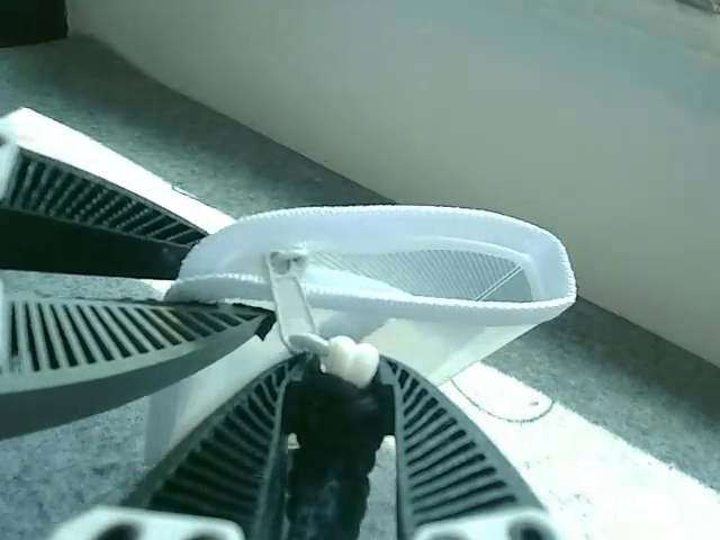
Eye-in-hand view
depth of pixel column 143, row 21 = 24.6 in
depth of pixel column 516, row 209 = 20.4 in
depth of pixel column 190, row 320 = 5.5 in
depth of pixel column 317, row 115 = 22.4 in
